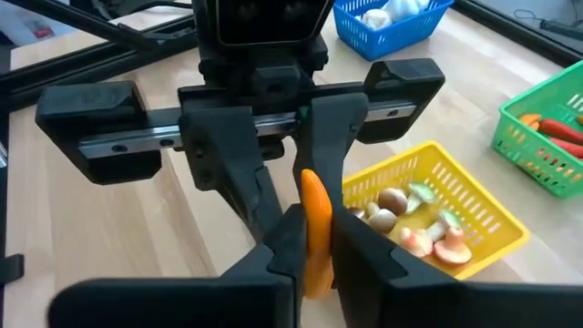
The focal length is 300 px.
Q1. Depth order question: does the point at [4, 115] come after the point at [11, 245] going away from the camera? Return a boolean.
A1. true

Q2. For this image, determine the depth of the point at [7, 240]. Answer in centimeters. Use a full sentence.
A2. The distance from the camera to the point at [7, 240] comes out to 31.1 cm.

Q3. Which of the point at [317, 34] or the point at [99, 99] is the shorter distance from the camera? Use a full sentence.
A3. From the camera's viewpoint, the closer of the point at [317, 34] and the point at [99, 99] is the point at [99, 99].

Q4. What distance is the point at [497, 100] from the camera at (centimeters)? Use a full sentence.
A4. The estimated depth of the point at [497, 100] from the camera is 38.6 cm.

